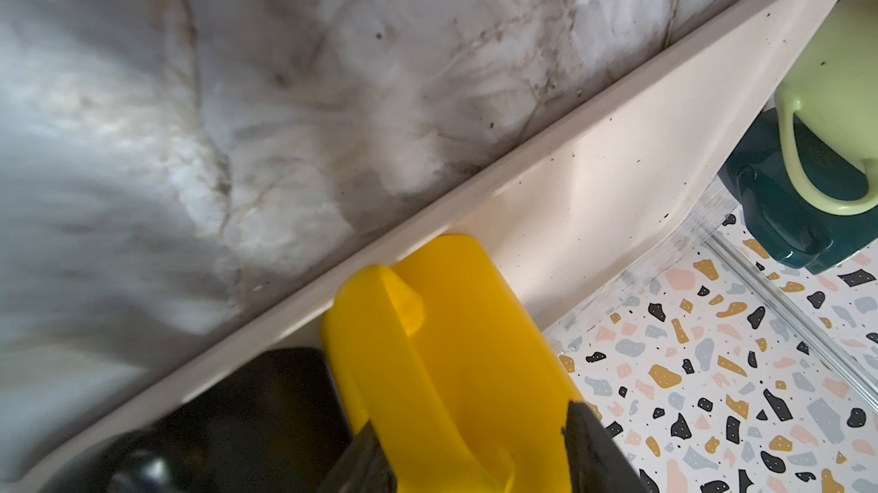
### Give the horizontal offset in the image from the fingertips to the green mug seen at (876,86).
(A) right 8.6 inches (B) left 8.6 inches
(A)

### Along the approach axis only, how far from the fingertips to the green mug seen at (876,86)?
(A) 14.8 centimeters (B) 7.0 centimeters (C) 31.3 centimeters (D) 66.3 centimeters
(A)

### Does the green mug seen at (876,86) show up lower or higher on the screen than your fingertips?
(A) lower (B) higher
(B)

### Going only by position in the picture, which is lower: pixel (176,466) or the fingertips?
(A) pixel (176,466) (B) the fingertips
(A)

